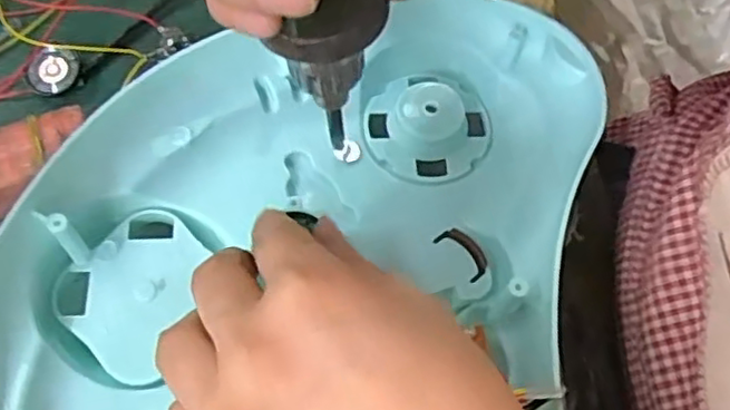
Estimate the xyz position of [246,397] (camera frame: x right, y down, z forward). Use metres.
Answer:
(-0.029, 0.048, 0.178)

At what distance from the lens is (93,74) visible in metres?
0.354

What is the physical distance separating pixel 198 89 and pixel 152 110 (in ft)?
0.067

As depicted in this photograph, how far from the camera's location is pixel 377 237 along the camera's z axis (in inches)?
10.98

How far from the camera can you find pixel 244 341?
0.182 metres

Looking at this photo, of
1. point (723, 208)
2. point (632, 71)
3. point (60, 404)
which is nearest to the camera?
point (723, 208)

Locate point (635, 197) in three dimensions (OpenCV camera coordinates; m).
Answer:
(0.112, -0.003, 0.299)

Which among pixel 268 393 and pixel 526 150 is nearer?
pixel 268 393

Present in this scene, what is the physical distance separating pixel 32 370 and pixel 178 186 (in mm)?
84

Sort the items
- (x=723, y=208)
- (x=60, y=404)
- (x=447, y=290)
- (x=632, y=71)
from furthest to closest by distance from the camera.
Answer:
(x=632, y=71)
(x=447, y=290)
(x=60, y=404)
(x=723, y=208)

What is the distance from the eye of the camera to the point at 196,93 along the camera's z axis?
28.3 cm

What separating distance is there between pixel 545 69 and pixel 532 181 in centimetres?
4.8

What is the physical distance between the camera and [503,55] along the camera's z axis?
0.995 feet

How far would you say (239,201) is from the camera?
0.285m

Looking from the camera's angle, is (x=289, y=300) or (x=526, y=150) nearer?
(x=289, y=300)

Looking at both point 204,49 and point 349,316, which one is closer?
point 349,316

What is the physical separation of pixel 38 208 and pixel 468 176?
0.538ft

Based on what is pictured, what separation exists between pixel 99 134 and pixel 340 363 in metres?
0.142

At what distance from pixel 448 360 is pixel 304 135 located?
14.7 centimetres

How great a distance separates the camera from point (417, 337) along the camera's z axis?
0.591 ft

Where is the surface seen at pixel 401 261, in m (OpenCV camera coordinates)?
(0.014, 0.021, 0.275)

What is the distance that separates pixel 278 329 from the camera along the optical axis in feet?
0.586

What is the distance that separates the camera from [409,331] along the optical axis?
181 millimetres
